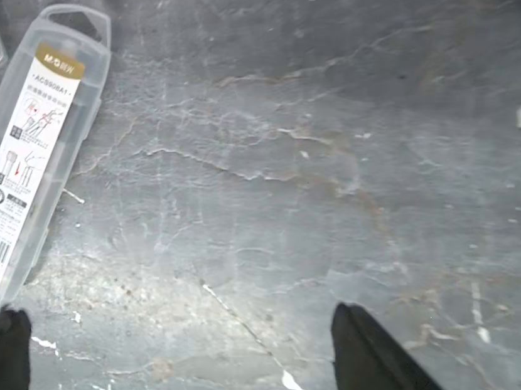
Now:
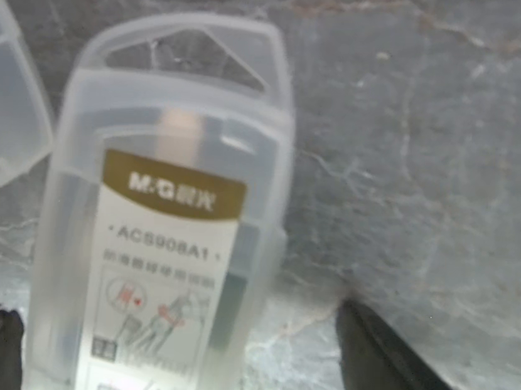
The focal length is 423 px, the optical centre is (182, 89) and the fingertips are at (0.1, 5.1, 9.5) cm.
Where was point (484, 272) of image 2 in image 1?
[188, 92]
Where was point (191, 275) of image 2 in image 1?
[58, 101]
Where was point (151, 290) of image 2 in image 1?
[42, 106]
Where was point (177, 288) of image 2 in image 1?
[52, 106]
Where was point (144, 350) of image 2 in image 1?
[32, 134]
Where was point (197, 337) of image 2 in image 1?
[55, 131]
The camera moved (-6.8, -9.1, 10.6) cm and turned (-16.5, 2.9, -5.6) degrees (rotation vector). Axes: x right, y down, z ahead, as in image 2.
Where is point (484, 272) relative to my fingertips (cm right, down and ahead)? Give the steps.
Same point in image 1: (188, 92)
Lens distortion: small
Corrected for the turn = (188, 92) rotated by (16.5, -2.9, 5.6) degrees = (172, -33)
Parallax in x = 172 - 484 = -312 px
Pixels from centre = 172 - 182 = -10 px
Depth = (focal length * move right - pixels from centre * move ahead) / parallax = (423 * (-6.8) - (-10) * 10.6) / (-312) = (-2876.4 - (-106)) / (-312) = -2770.4 / (-312) = 8.9 cm
Right of the camera: about 6.4 cm
Down from the camera: about 3.6 cm
From the fingertips = (right, down, depth) - fingertips = (6.4, 3.6, 8.9) - (0.1, 5.1, 9.5) = (6.3, -1.5, -0.6) cm
Would the fingertips close on that exact spot? no
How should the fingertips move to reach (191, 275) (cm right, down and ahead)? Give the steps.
Same point in image 1: (58, 101)
Lens distortion: small
Corrected for the turn = (58, 101) rotated by (16.5, -2.9, 5.6) degrees = (35, -38)
Parallax in y = -38 - 275 = -313 px
Pixels from centre = -38 - 89 = -127 px
Depth = (focal length * move down - pixels from centre * move ahead) / parallax = (423 * (-9.1) - (-127) * 10.6) / (-313) = (-3849.3 - (-1346.2)) / (-313) = -2503.1 / (-313) = 8.0 cm
Right of the camera: about 0.2 cm
Down from the camera: about 3.3 cm
From the fingertips = (right, down, depth) - fingertips = (0.2, 3.3, 8.0) - (0.1, 5.1, 9.5) = (0.1, -1.8, -1.5) cm
Would the fingertips close on that exact spot? no
